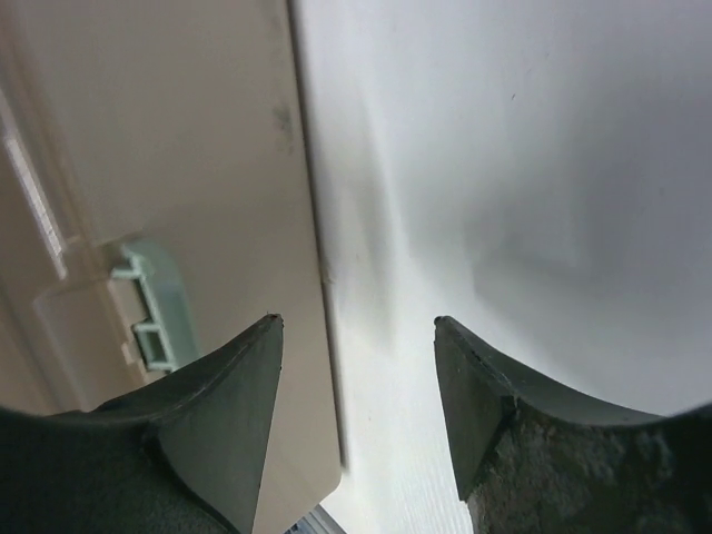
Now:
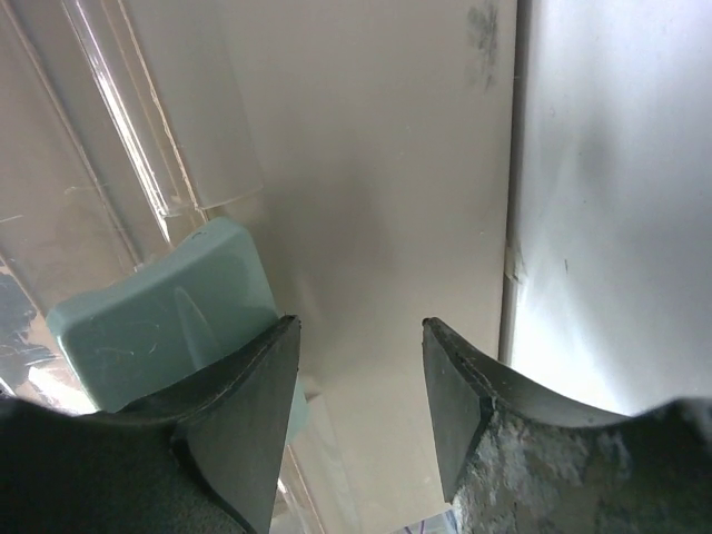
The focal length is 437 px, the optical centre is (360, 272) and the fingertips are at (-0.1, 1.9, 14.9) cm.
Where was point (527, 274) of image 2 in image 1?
[336, 276]
